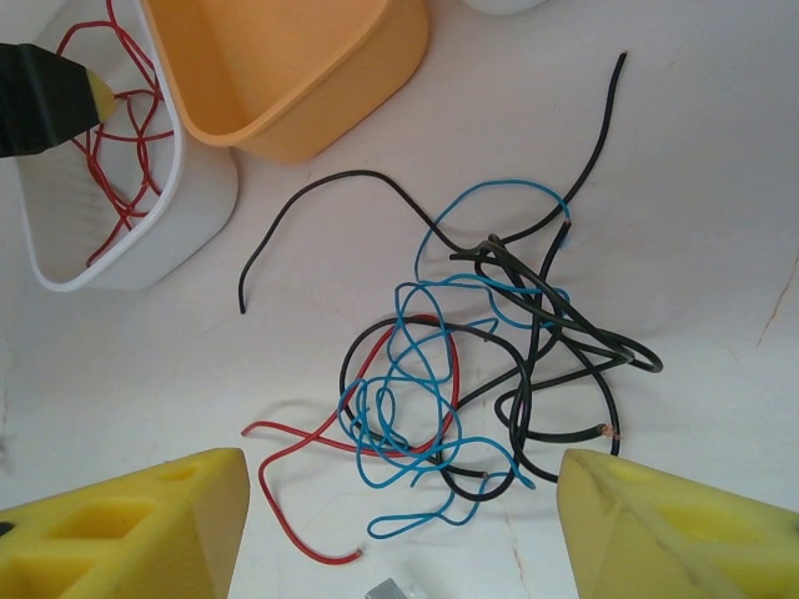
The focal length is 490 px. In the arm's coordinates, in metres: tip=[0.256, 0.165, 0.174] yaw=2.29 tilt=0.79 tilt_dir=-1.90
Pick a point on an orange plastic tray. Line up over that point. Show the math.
Orange plastic tray: pixel (272, 77)
Going straight down, the gripper lands at: (552, 428)
Gap right in the picture: about -0.183 m
Gap up in the picture: about 0.241 m
Picture right, in the arm's axes = (cos(yaw), sin(yaw)) = (cos(2.29), sin(2.29)) = (-0.659, 0.752)
Picture up, in the arm's axes = (-sin(yaw), cos(yaw)) = (-0.752, -0.659)
Move = gap right * picture right + gap up * picture up = -0.183 * (-0.659, 0.752) + 0.241 * (-0.752, -0.659) = (-0.061, -0.296) m
Goal = tip + move = (0.256, 0.165) + (-0.061, -0.296) = (0.195, -0.131) m
Length of the move = sqrt((-0.061)^2 + (-0.296)^2) = 0.302 m
Lined up before the move (within 0.02 m)? 0.302 >= 0.02, so no
